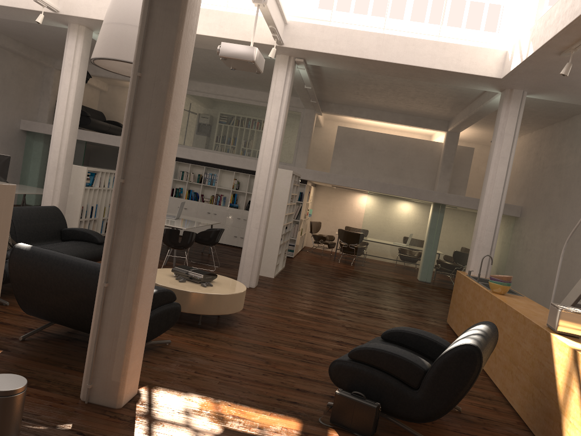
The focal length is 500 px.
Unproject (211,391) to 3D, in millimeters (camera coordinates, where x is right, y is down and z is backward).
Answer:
(-839, 1837, -5333)

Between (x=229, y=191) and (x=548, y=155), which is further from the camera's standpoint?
(x=229, y=191)

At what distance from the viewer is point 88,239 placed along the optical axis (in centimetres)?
949

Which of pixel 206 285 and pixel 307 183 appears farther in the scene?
pixel 307 183

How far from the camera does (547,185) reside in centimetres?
1366

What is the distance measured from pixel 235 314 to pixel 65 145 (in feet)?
19.5

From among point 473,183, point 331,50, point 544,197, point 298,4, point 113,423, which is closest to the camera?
point 113,423

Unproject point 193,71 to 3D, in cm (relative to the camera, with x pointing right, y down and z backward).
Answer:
(-303, -458, -1577)

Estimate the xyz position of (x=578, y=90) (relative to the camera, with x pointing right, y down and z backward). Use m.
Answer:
(5.36, -2.37, -9.37)

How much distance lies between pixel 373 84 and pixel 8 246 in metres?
9.34

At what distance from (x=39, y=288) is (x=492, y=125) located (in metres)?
14.2

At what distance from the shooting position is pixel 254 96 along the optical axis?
675 inches

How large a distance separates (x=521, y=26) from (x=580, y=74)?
1498mm

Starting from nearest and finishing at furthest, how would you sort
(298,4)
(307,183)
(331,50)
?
(331,50), (298,4), (307,183)

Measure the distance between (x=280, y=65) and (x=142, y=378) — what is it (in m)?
7.31

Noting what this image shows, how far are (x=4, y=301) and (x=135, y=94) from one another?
419 cm

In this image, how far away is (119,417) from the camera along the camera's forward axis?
446cm

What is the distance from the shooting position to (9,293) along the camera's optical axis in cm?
747

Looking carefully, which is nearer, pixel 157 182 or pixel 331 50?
pixel 157 182

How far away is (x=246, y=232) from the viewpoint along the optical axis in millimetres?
10876

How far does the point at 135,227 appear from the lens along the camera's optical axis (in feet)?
14.8

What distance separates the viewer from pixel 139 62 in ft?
14.5

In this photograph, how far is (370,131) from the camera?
17271mm
